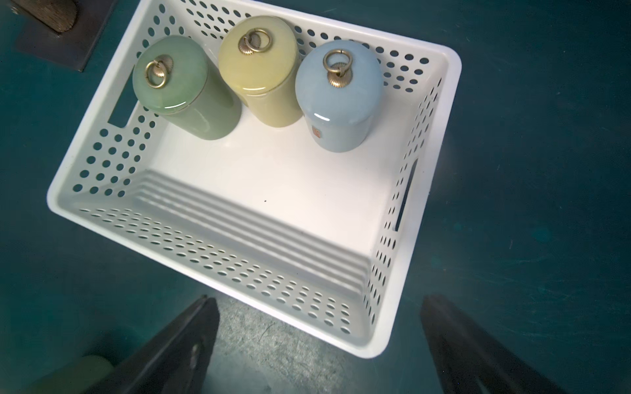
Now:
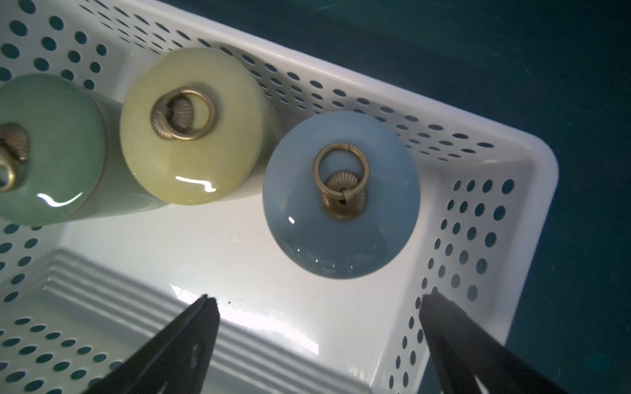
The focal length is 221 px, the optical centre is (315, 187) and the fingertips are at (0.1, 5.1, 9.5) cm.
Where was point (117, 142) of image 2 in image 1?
[213, 72]
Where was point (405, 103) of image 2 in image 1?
[374, 37]
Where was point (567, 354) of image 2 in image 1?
[516, 228]
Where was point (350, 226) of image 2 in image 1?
[343, 91]
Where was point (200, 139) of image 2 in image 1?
[264, 53]
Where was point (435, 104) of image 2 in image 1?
[391, 35]
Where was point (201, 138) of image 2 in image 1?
[264, 52]
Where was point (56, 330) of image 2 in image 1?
[146, 217]
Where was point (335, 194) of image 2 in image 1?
[334, 71]
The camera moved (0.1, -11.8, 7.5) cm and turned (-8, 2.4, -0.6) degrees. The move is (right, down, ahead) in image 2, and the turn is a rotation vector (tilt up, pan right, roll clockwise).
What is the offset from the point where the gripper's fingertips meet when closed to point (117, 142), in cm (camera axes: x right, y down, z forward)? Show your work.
In image 1: (213, 72)
Lens distortion: small, but non-square pixels can throw off triangulation
Depth: about 12.1 cm
Right of the camera: about -10.9 cm
Down from the camera: about -2.3 cm
From the fingertips = (right, down, depth) - fingertips = (-10.9, -2.3, 12.1) - (0.1, 5.1, 9.5) = (-11.0, -7.4, 2.6) cm
Between the fingers? no
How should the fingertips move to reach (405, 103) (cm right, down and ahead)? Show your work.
In image 1: (374, 37)
Lens distortion: small, but non-square pixels can throw off triangulation
Depth: about 11.1 cm
Right of the camera: about 4.5 cm
Down from the camera: about -4.0 cm
From the fingertips = (right, down, depth) - fingertips = (4.5, -4.0, 11.1) - (0.1, 5.1, 9.5) = (4.4, -9.1, 1.6) cm
Between the fingers? no
